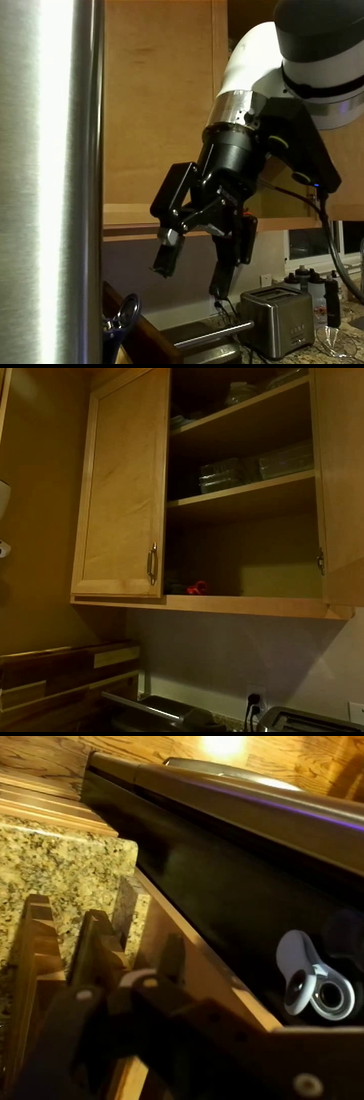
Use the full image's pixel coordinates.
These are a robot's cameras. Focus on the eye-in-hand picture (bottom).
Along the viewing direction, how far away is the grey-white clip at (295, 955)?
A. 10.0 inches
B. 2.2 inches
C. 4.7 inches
A. 10.0 inches
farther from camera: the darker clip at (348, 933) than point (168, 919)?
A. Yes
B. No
B. No
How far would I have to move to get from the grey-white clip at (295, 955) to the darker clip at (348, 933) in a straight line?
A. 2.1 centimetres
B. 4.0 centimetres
B. 4.0 centimetres
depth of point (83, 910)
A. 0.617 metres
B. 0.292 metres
A. 0.617 metres
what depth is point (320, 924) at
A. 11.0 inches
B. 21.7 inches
A. 11.0 inches
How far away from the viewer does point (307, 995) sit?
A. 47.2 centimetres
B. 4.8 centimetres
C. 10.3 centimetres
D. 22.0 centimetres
D. 22.0 centimetres
